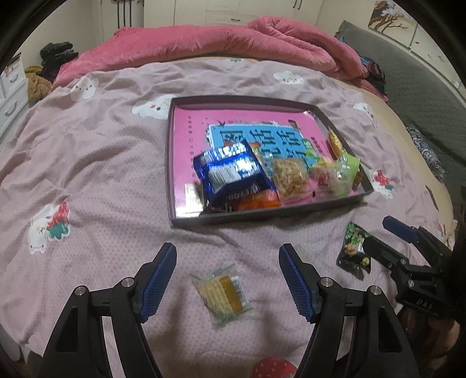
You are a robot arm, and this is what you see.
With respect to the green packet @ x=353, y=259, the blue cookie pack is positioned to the left in the frame.
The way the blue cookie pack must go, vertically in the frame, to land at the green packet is down.
